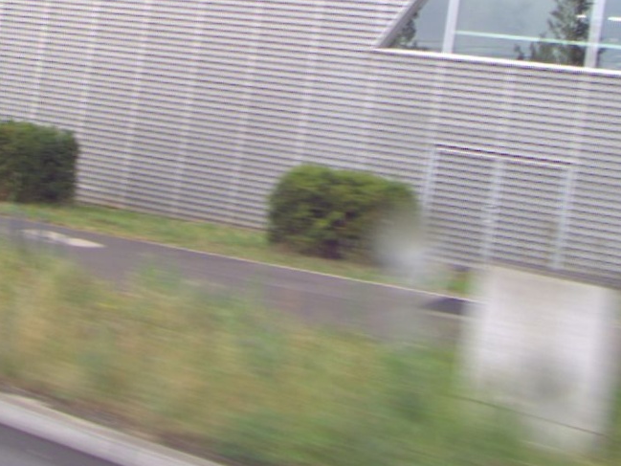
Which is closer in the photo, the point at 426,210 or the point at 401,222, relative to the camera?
the point at 401,222

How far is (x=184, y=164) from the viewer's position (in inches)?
749

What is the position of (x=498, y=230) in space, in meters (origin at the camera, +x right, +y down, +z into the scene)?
(3.29, -0.07, 17.00)

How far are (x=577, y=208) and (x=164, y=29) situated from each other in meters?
8.77

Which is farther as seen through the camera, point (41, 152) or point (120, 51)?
point (120, 51)

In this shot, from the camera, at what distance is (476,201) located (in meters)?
17.1

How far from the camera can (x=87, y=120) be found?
64.7 ft

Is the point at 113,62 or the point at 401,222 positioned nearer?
the point at 401,222

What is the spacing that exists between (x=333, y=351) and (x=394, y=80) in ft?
38.2

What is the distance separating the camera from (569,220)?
1662 cm

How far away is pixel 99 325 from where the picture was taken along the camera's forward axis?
7.42 m

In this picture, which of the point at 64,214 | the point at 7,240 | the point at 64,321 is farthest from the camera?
the point at 64,214

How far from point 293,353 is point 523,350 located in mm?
1888

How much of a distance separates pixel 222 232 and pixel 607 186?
6692 millimetres

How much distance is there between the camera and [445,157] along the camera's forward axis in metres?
17.2

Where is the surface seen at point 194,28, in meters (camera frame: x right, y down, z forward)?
(-2.37, -4.02, 18.92)

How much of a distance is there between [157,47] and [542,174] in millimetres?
8060

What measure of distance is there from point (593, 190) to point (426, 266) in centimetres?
309

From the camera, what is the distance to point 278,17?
60.0 feet

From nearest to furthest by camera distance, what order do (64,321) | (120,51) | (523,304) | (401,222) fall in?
(523,304), (64,321), (401,222), (120,51)

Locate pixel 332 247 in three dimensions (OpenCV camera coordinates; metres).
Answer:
(0.30, 0.19, 13.91)

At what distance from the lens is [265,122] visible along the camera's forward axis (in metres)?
18.4

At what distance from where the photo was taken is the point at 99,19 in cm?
1964
